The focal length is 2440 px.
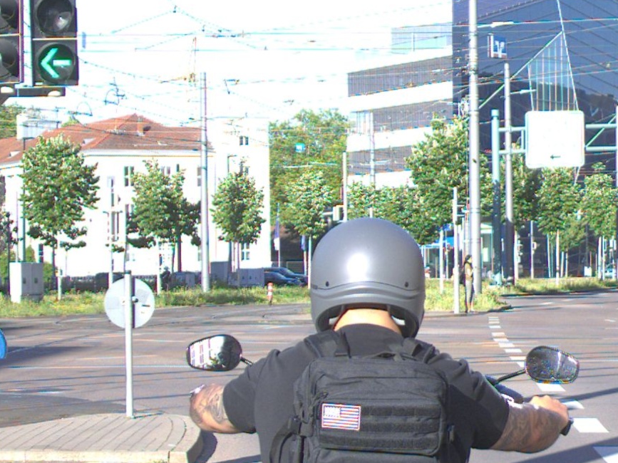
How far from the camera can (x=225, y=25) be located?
45853mm

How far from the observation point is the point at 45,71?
13758mm

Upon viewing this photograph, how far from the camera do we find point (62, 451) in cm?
1723

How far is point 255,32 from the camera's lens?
44.2 metres

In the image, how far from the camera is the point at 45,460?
17.2m

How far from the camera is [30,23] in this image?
13.9m

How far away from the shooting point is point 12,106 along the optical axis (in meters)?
14.3

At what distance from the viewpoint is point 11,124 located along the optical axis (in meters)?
14.2
